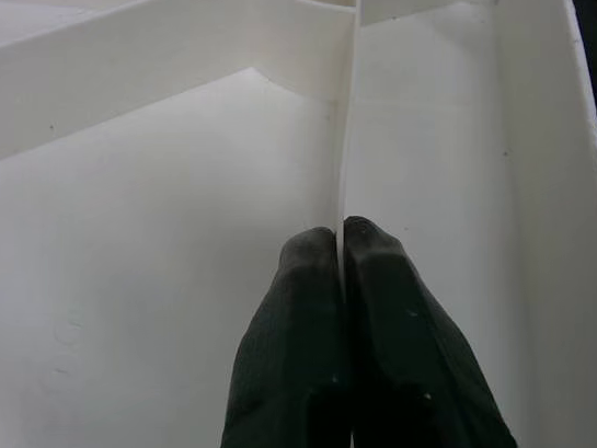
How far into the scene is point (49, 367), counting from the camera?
11.0 cm

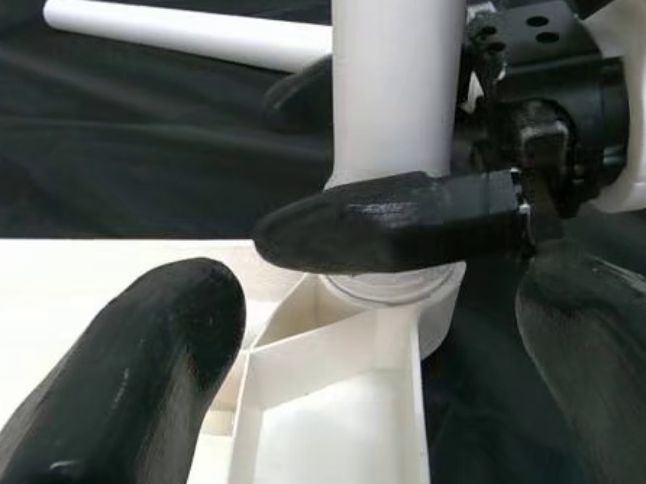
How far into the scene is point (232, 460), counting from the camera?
19.4 cm

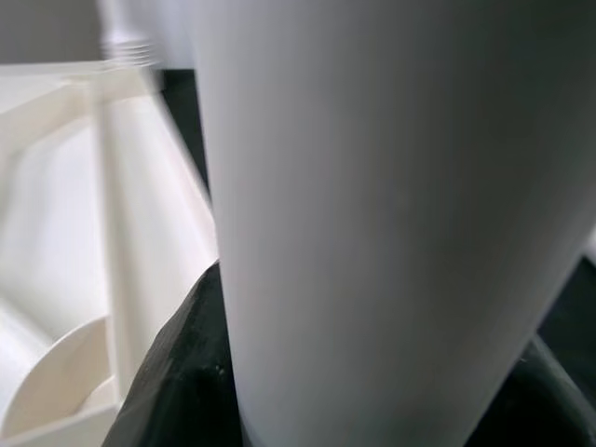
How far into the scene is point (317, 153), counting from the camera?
4.7 cm

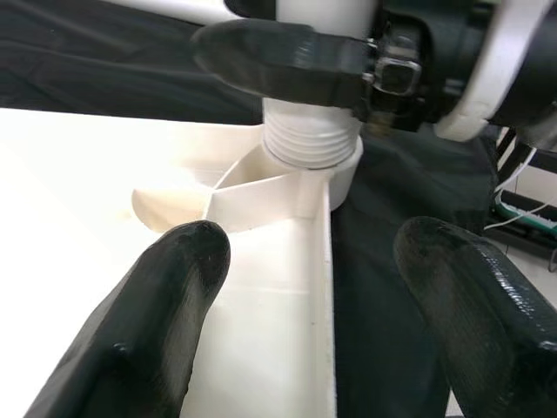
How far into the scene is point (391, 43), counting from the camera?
10.6 cm

